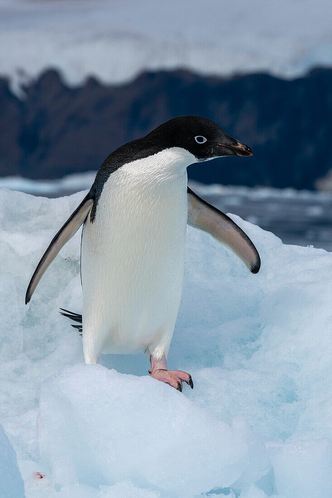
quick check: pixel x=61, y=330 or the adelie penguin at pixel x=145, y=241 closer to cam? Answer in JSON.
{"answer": "adelie penguin at pixel x=145, y=241"}

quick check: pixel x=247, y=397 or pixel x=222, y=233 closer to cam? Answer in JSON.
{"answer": "pixel x=247, y=397"}

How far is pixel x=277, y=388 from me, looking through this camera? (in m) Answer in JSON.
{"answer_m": 1.5}

